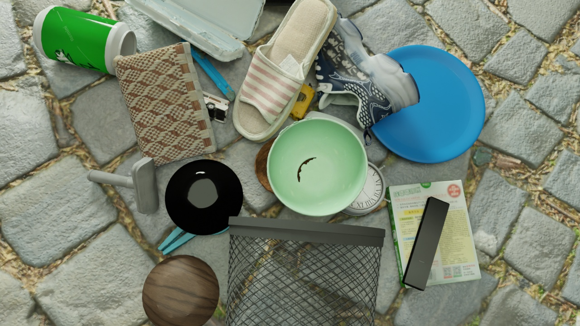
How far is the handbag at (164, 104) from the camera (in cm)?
66.9
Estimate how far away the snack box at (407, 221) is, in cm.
69.9
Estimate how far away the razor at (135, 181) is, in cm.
66.0
